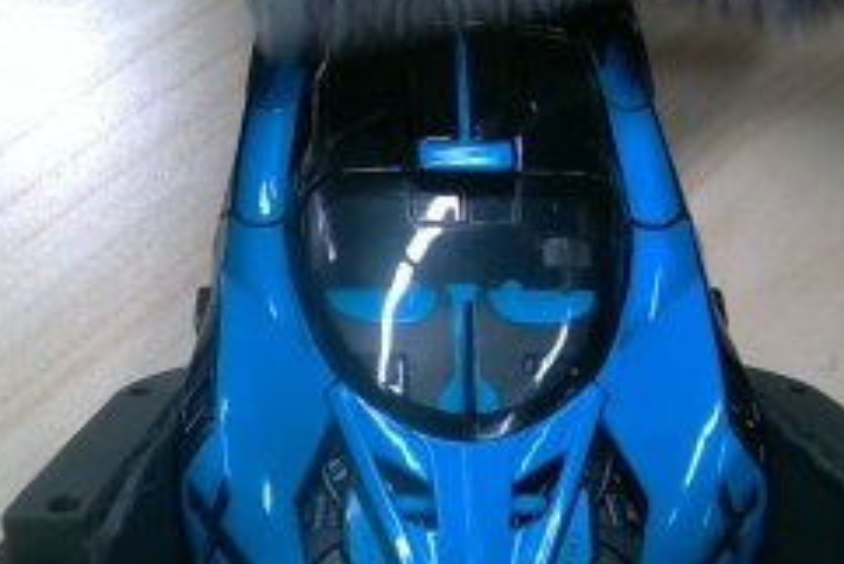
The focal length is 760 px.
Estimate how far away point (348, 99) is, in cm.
9.3
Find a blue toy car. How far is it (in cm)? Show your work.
Location: (474, 481)
Edge pixels: (183, 426), (741, 369)
Size in the image = sqrt((741 - 183)^2 + (426 - 369)^2) = 561 px
Actual size: about 6.0 cm
Distance = focal length * actual size / size in the image = 760 * 6.0 / 561 = 8.1 cm
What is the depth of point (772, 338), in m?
0.122
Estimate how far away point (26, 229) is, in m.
0.132
